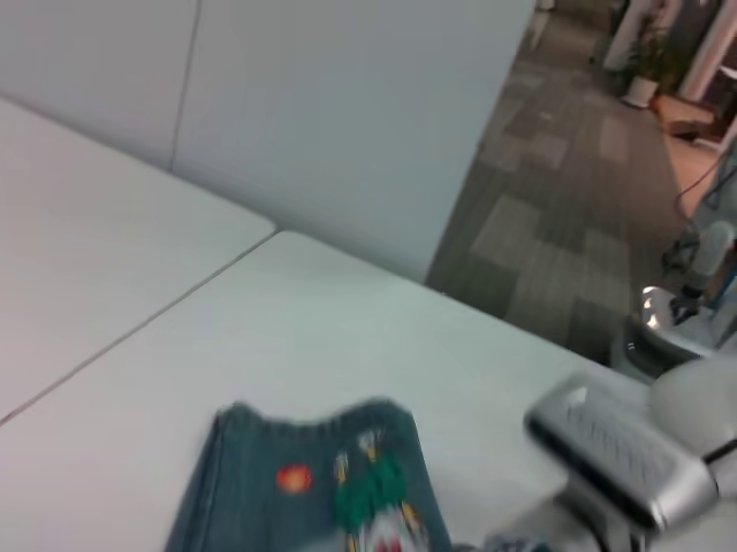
Input: Find the grey floor and give the pixel.
Output: (542,243)
